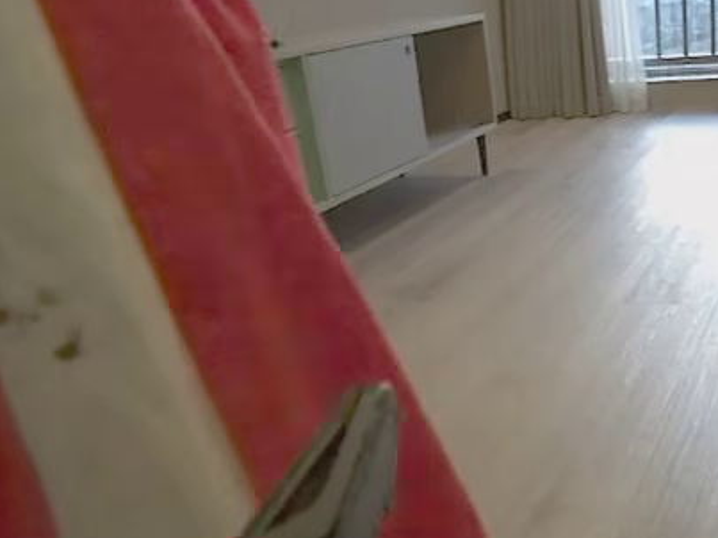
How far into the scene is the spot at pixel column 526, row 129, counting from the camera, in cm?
Maybe 337.6 cm.

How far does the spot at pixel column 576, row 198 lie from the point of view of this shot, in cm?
Looks like 235.5 cm.

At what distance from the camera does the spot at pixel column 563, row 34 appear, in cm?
Somewhere near 348.9 cm.

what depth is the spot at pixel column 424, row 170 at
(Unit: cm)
It's 291.5 cm away.

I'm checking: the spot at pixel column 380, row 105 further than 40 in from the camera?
Yes.

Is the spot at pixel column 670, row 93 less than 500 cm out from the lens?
Yes.

